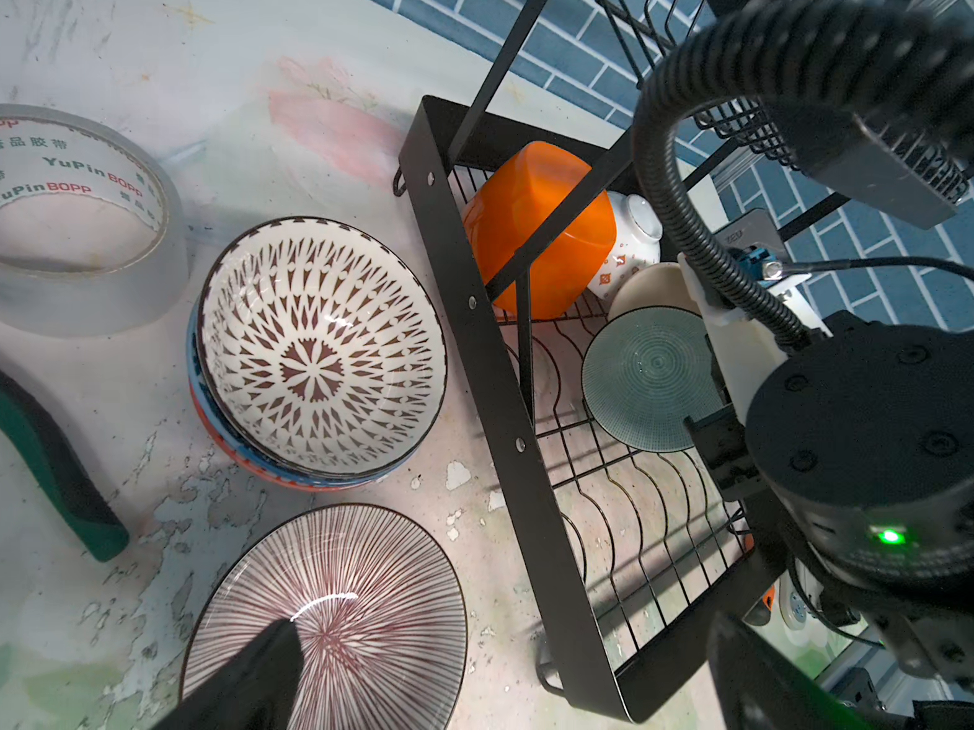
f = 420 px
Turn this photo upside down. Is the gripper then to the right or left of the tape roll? left
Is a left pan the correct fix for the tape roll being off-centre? yes
